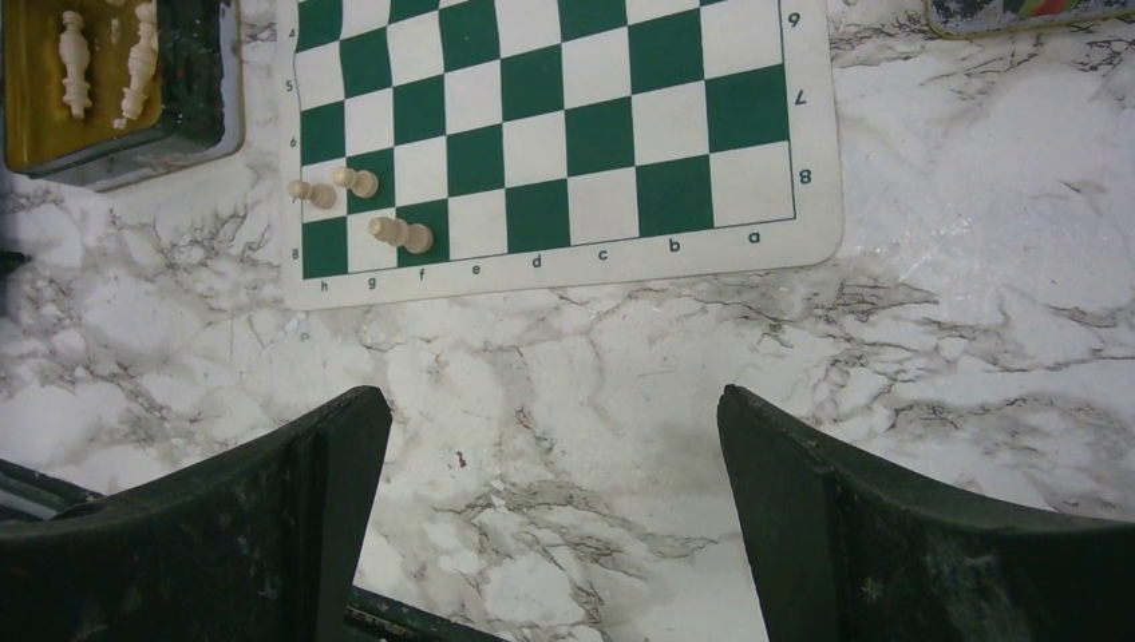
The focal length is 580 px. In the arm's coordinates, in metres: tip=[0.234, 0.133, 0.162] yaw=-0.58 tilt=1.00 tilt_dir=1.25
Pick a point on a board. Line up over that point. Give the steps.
Board: pixel (597, 134)
Where the gripper would land: (673, 384)
Offset right in the image ≈ -0.036 m
Offset up in the image ≈ 0.130 m
Image right, in the arm's axes = (cos(yaw), sin(yaw)) = (cos(-0.58), sin(-0.58)) = (0.836, -0.548)
Image up, in the arm's axes = (-sin(yaw), cos(yaw)) = (0.548, 0.836)
Move = offset right × image right + offset up × image up = -0.036 × (0.836, -0.548) + 0.130 × (0.548, 0.836) = (0.041, 0.128) m
Goal = tip + move = (0.234, 0.133) + (0.041, 0.128) = (0.275, 0.261) m
Distance to move = √(0.041² + 0.128²) = 0.134 m
Lined up before moving (within 0.02 m)? 0.134 ≥ 0.02, so no
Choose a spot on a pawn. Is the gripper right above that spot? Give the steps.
Pawn: pixel (360, 181)
Where the gripper would land: (673, 384)
Offset right in the image ≈ -0.183 m
Offset up in the image ≈ 0.122 m
Image right, in the arm's axes = (cos(yaw), sin(yaw)) = (cos(-0.58), sin(-0.58)) = (0.836, -0.548)
Image up, in the arm's axes = (-sin(yaw), cos(yaw)) = (0.548, 0.836)
Move = offset right × image right + offset up × image up = -0.183 × (0.836, -0.548) + 0.122 × (0.548, 0.836) = (-0.086, 0.202) m
Goal = tip + move = (0.234, 0.133) + (-0.086, 0.202) = (0.148, 0.335) m
Distance to move = √((-0.086)² + 0.202²) = 0.220 m
Lined up (within 0.02 m)? 0.220 ≥ 0.02, so no
